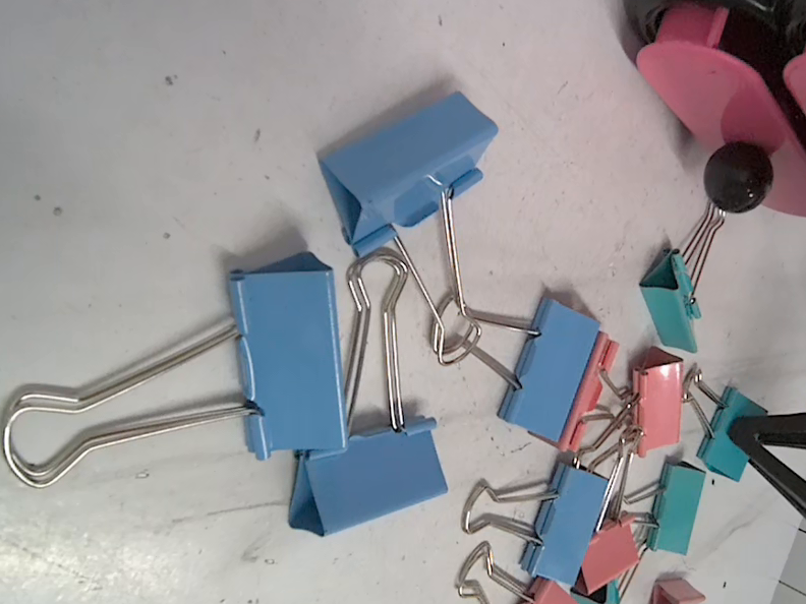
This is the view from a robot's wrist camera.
What's the actual width across the clip at <389, 174>? Give it in inches. -> 1.1
From this vantage point, how far off is the clip at <389, 174>? Give it in inches. -> 7.6
The clip at <389, 174> — how long is it? Give it in inches. -> 2.1
